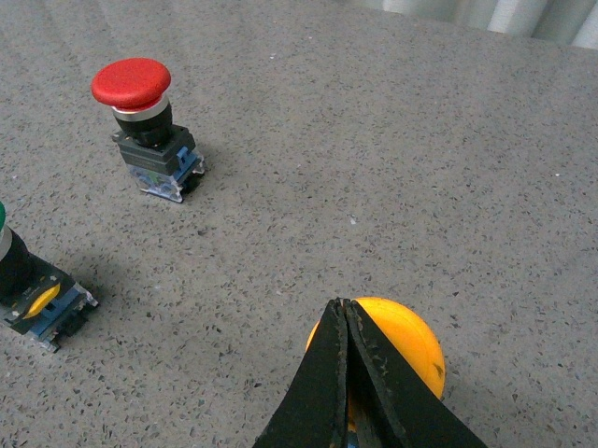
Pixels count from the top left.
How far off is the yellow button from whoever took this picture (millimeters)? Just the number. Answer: 102
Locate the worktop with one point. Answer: (392, 140)
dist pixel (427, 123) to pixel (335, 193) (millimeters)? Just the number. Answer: 105
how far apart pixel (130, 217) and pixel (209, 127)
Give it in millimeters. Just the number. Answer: 98
